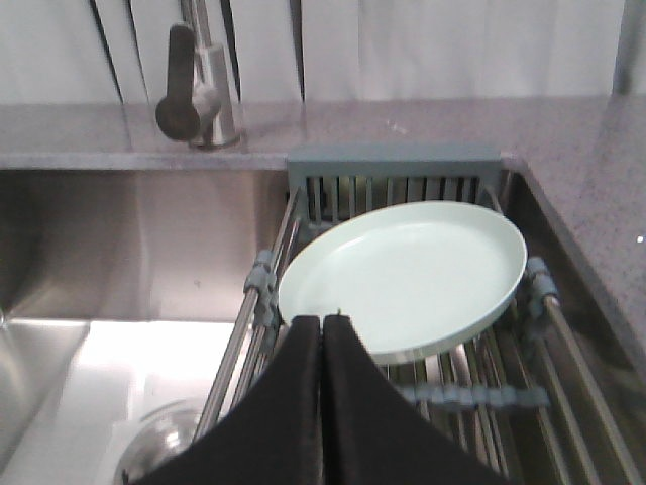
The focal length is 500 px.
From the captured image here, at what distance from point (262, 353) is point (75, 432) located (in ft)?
0.893

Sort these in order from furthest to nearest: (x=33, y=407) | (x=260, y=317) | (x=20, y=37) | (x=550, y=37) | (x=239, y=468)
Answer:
(x=20, y=37) > (x=550, y=37) > (x=33, y=407) > (x=260, y=317) > (x=239, y=468)

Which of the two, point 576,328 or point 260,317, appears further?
point 260,317

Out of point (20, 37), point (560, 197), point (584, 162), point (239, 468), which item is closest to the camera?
point (239, 468)

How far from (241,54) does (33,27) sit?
0.859ft

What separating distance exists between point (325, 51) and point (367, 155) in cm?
19.5

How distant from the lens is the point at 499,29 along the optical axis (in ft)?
1.880

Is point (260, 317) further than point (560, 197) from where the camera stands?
No

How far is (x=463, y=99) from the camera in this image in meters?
0.601

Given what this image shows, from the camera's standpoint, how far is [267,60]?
60.8 centimetres

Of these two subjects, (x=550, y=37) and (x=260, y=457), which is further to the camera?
(x=550, y=37)

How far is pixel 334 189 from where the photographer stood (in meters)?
0.480

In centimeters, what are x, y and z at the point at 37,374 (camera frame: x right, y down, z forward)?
(-30.8, 15.3, 53.8)

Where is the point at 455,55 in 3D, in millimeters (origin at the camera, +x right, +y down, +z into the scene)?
(148, -203, 586)

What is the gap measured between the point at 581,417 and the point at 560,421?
26mm

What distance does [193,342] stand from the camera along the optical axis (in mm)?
567

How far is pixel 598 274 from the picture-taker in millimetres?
304

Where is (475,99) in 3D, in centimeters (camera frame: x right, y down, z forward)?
(17.5, -15.5, 59.9)

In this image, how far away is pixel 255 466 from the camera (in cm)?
6.1

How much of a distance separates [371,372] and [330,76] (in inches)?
22.19

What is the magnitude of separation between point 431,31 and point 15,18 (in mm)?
504

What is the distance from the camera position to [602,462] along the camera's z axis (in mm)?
240

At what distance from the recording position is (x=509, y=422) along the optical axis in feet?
1.026
